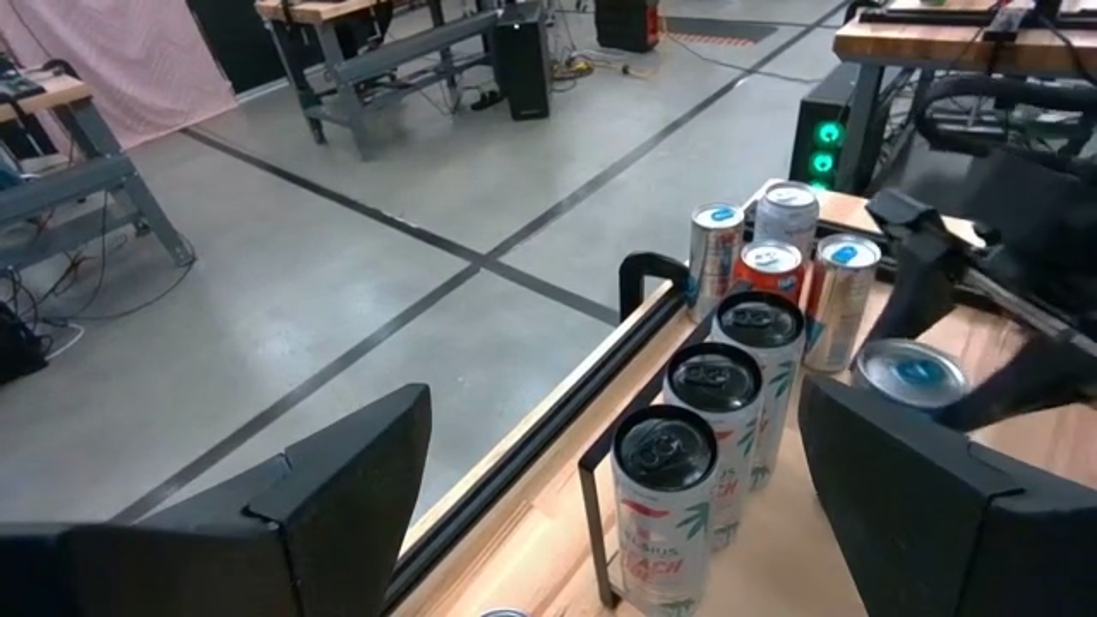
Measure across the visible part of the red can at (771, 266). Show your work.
Physical size ≈ 6.1 cm
Edge pixels: (740, 256), (804, 277)
Size in pixels = √((804 − 740)² + (277 − 256)²) = 67 px
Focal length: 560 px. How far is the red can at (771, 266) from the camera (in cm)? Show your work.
Distance = focal length × physical size ÷ size in pixels = 560 × 6.1 ÷ 67 = 51.0 cm
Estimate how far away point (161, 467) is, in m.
1.675
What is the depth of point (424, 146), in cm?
338.3
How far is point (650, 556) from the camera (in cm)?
30.3
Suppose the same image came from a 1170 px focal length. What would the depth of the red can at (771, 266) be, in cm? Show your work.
Distance = focal length × physical size ÷ size in pixels = 1170 × 6.1 ÷ 67 = 106.5 cm
